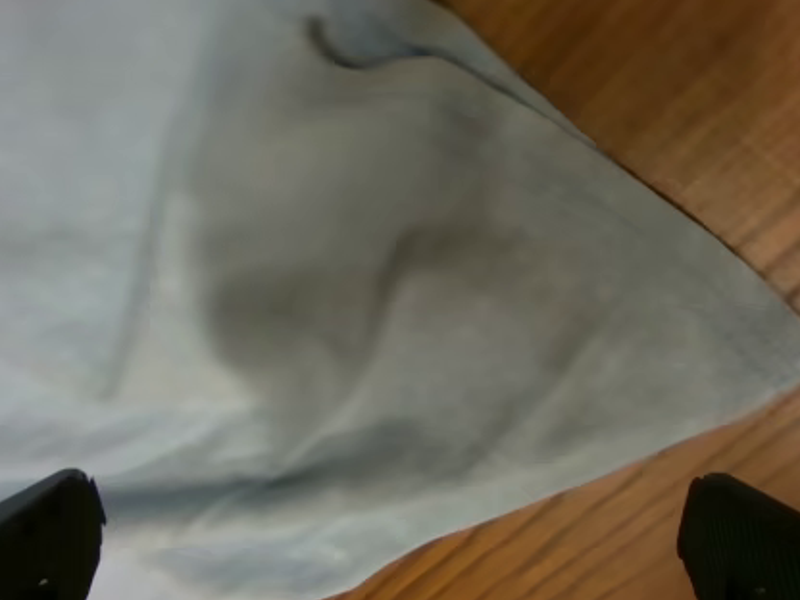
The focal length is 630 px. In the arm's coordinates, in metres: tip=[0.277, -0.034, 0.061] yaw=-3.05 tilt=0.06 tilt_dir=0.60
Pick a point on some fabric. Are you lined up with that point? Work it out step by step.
Fabric: pixel (218, 256)
Where the gripper would land: (407, 286)
Gap right in the image ≈ -0.050 m
Gap up in the image ≈ 0.007 m
Image right, in the arm's axes = (cos(yaw), sin(yaw)) = (cos(-3.05), sin(-3.05)) = (-0.996, -0.091)
Image up, in the arm's axes = (-sin(yaw), cos(yaw)) = (0.091, -0.996)
Move = gap right × image right + gap up × image up = -0.050 × (-0.996, -0.091) + 0.007 × (0.091, -0.996) = (0.050, -0.002) m
New position = tip + move = (0.277, -0.034) + (0.050, -0.002) = (0.327, -0.036) m
Length of the move = √(0.050² + (-0.002)²) = 0.050 m
Lined up (within 0.02 m)? 0.050 ≥ 0.02, so no
